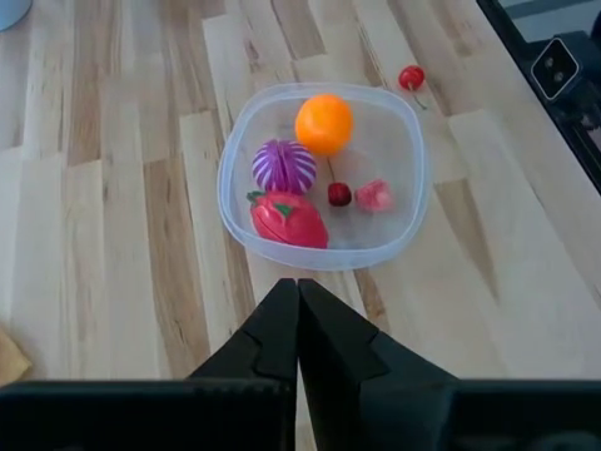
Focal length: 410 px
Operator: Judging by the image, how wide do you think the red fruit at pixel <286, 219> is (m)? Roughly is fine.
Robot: About 0.04 m.
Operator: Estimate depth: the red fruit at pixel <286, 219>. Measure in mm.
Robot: About 331 mm.
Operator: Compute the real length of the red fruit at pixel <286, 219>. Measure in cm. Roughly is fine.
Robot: About 6 cm.
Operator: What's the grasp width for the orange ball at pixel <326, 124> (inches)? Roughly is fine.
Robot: About 2 in.
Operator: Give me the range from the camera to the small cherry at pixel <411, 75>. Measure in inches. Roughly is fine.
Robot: About 16 in.
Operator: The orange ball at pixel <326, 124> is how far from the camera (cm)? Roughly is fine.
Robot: About 36 cm.
